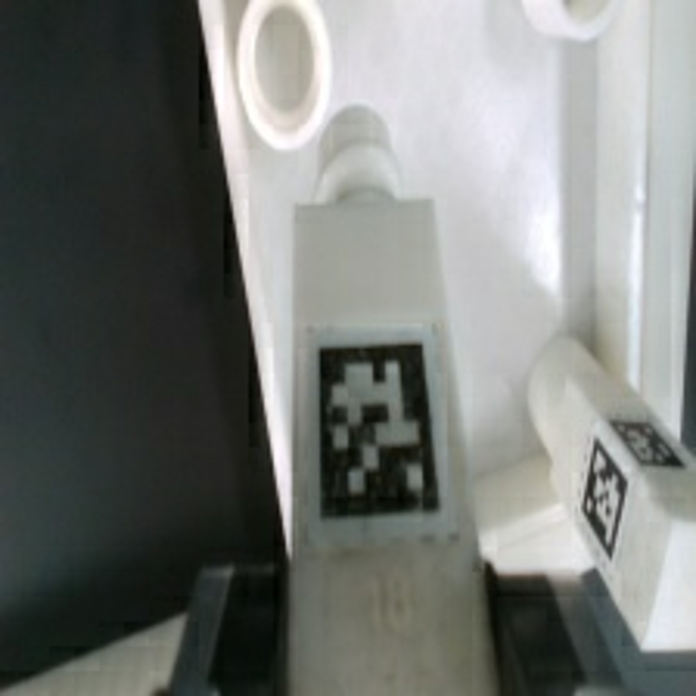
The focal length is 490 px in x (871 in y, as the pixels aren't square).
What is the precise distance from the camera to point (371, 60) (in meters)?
0.21

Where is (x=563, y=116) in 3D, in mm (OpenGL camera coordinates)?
(95, 57, -222)

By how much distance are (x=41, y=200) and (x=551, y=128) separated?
0.713 ft

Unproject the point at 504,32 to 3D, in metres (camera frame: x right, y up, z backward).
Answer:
(0.065, 0.075, -0.211)

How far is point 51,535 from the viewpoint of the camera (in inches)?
9.02

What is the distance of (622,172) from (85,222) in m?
0.23

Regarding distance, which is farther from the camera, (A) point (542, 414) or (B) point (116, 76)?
(A) point (542, 414)

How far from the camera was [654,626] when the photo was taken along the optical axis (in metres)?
0.17

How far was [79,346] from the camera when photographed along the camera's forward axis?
21.3 centimetres

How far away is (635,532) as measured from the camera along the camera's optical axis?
171 mm

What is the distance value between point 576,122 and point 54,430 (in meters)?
0.25

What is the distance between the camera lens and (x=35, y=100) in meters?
0.19

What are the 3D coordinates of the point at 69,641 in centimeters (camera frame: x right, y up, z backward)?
(-13.9, -8.3, -24.2)

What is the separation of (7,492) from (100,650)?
0.203 feet

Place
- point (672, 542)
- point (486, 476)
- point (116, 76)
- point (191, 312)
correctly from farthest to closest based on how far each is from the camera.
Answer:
point (486, 476)
point (191, 312)
point (116, 76)
point (672, 542)

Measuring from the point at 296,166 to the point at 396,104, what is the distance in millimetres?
45

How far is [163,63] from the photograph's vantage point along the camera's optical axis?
19.4 centimetres

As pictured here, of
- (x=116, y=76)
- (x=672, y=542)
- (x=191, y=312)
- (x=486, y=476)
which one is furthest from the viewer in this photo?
(x=486, y=476)

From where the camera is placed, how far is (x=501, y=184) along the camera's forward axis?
0.738 feet

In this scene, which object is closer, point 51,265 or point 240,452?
point 51,265

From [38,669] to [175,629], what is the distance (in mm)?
69

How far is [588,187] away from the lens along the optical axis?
0.23 meters

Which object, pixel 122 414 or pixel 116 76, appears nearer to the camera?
pixel 116 76
